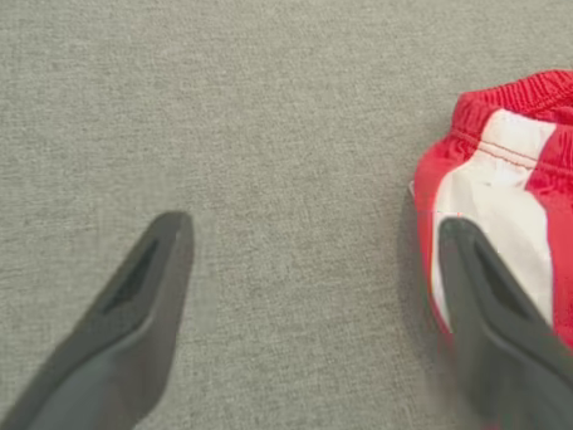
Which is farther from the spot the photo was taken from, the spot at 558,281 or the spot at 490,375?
spot at 558,281
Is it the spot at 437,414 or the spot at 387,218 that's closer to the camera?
spot at 437,414
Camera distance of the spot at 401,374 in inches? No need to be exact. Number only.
8
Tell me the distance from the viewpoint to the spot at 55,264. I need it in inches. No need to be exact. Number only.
8
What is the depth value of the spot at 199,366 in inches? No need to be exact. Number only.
8
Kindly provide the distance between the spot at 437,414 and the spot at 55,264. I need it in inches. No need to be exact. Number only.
5
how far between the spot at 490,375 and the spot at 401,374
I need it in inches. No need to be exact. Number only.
5
